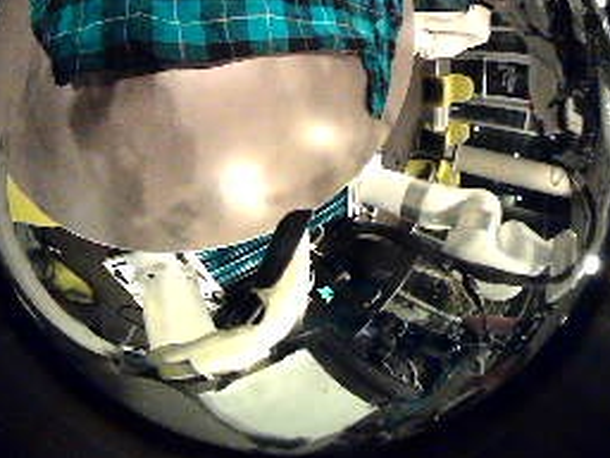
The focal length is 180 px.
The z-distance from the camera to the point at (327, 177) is 25.6 cm.
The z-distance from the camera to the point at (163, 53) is 5.7 cm.
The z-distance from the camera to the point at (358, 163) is 29.0 cm.
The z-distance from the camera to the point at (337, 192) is 28.9 cm.
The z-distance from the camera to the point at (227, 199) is 17.8 cm.
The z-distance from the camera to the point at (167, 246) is 16.9 cm.
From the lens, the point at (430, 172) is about 231.3 cm away.
